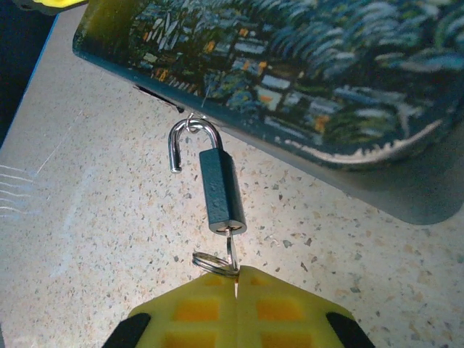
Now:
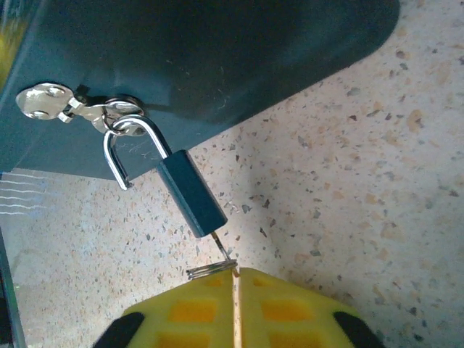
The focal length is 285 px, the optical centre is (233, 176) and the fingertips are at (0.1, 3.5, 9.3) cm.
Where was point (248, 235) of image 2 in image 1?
[288, 267]
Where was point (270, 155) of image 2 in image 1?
[314, 199]
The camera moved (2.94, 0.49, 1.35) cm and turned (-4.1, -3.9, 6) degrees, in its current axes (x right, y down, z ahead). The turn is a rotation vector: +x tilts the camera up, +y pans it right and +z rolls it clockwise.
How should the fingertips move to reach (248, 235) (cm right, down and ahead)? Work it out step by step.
In image 1: (288, 267)
Lens distortion: small
Corrected for the turn = (288, 267) rotated by (4.1, 3.9, -6) degrees = (315, 239)
Disparity in x = 315 - 248 = 67 px
Pixels from centre = 315 - 233 = 82 px
Depth = (focal length · move right - pixels from centre · move ahead) / disparity = (285 · 2.94 - 82 · 1.35) / 67 = (837.9 - 110.7) / 67 = 727.2 / 67 = 10.9 cm
Right of the camera = (x - centre x) · depth / focal length = (248 - 233) · 10.9 / 285 = 0.6 cm
Down from the camera = (y - centre y) · depth / focal length = (235 - 176) · 10.9 / 285 = 2.3 cm
From the fingertips = (right, down, depth) - fingertips = (0.6, 2.3, 10.9) - (0.1, 3.5, 9.3) = (0.5, -1.2, 1.6) cm
Between the fingers? no
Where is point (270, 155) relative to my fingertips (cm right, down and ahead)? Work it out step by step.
In image 1: (314, 199)
Lens distortion: small
Corrected for the turn = (314, 199) rotated by (4.1, 3.9, -6) degrees = (336, 169)
Disparity in x = 336 - 270 = 66 px
Pixels from centre = 336 - 233 = 103 px
Depth = (focal length · move right - pixels from centre · move ahead) / disparity = (285 · 2.94 - 103 · 1.35) / 66 = (837.9 - 139.05) / 66 = 698.85 / 66 = 10.6 cm
Right of the camera = (x - centre x) · depth / focal length = (270 - 233) · 10.6 / 285 = 1.4 cm
Down from the camera = (y - centre y) · depth / focal length = (155 - 176) · 10.6 / 285 = -0.8 cm
From the fingertips = (right, down, depth) - fingertips = (1.4, -0.8, 10.6) - (0.1, 3.5, 9.3) = (1.3, -4.3, 1.3) cm
Between the fingers? no
